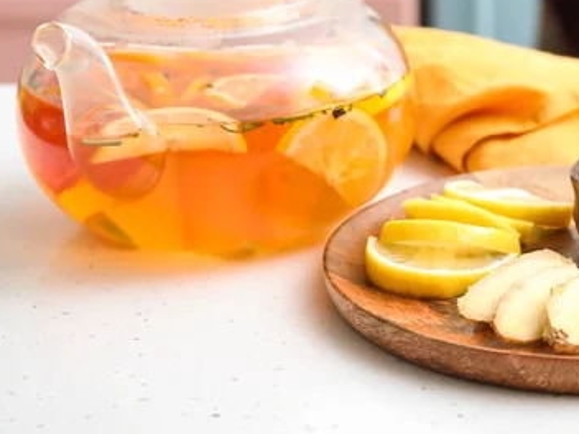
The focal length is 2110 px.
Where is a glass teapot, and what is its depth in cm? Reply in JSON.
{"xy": [216, 91], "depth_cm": 81.8}
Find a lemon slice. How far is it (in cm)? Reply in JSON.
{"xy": [168, 133], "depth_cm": 80.3}
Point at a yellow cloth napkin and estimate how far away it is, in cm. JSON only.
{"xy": [538, 102], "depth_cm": 97.7}
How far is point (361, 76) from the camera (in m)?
0.848
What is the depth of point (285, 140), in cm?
81.6
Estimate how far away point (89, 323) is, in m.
0.789
